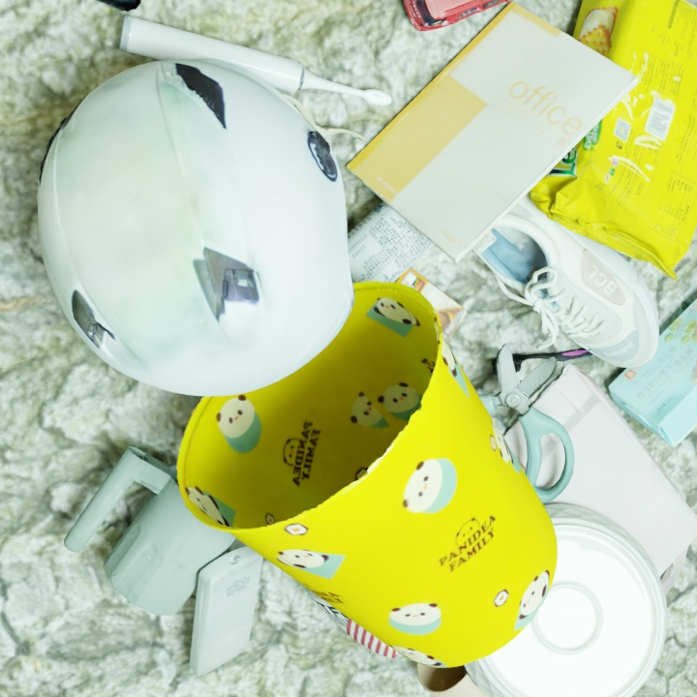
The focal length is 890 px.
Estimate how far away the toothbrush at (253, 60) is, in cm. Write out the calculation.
Opposite edges: (122, 31), (389, 104)
True size parallel to the image plane ≈ 22.2 cm
Size in pixels = sqrt((389 - 122)^2 + (104 - 31)^2) = 277 px
Distance = focal length * true size / size in pixels = 890 * 22.2 / 277 = 71.3 cm
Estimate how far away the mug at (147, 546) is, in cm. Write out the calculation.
Opposite edges: (92, 498), (196, 583)
True size parallel to the image plane ≈ 11.6 cm
Size in pixels = sqrt((196 - 92)^2 + (583 - 498)^2) = 134 px
Distance = focal length * true size / size in pixels = 890 * 11.6 / 134 = 77.0 cm
